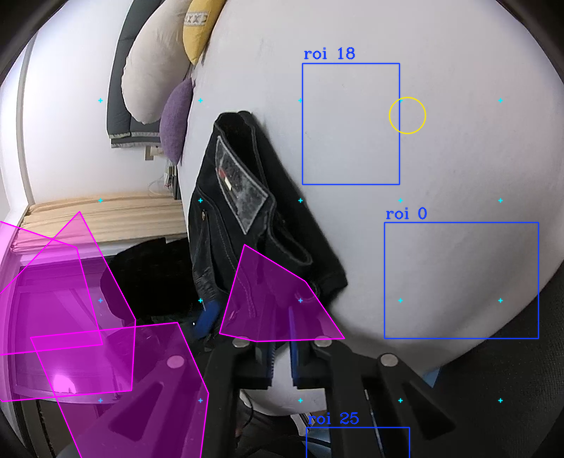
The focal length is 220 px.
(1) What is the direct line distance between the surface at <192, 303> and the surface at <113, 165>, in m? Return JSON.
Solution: {"value_m": 2.0}
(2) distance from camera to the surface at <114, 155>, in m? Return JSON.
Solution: {"value_m": 1.8}
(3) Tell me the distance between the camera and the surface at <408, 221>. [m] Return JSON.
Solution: {"value_m": 0.1}
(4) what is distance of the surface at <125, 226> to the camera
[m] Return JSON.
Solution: {"value_m": 1.6}
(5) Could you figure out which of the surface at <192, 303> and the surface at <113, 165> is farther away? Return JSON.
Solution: {"value": "surface at <113, 165>"}
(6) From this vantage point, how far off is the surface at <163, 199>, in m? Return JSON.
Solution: {"value_m": 2.1}
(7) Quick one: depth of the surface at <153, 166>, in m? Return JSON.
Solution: {"value_m": 2.2}
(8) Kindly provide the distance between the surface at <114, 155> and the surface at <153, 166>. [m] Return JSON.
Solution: {"value_m": 0.5}
